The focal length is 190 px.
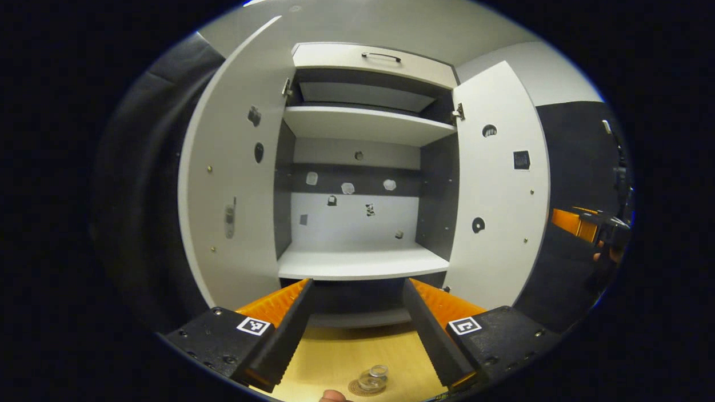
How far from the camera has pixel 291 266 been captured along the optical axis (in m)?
0.400

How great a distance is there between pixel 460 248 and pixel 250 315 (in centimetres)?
44.8

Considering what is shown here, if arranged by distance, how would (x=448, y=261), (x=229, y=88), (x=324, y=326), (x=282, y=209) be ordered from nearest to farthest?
(x=229, y=88), (x=324, y=326), (x=448, y=261), (x=282, y=209)

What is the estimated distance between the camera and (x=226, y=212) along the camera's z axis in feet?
0.575

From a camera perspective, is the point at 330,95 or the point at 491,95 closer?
the point at 491,95

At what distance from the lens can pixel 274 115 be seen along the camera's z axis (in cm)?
31.2

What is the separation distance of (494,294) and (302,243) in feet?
1.945

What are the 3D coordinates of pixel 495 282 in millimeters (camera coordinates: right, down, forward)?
(269, 180, 246)

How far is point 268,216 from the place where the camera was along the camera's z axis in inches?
13.25

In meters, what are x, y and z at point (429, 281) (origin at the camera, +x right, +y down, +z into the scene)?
(0.224, 0.286, 0.487)

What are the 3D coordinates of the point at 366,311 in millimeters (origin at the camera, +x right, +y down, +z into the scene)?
(26, 376, 454)

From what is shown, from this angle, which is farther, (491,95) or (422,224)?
(422,224)

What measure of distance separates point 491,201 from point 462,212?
0.348 ft

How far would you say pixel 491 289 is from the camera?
248 millimetres

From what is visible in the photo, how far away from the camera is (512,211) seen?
0.809 feet

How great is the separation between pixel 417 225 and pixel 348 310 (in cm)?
42.2

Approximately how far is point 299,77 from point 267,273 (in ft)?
1.893

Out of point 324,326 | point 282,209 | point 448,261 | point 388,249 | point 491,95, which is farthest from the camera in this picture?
point 388,249

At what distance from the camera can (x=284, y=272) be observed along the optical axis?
363 millimetres

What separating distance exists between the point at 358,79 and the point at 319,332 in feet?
2.991

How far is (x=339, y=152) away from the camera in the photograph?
63.1cm

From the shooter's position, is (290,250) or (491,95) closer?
(491,95)

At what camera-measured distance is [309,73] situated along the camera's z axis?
38.1 cm
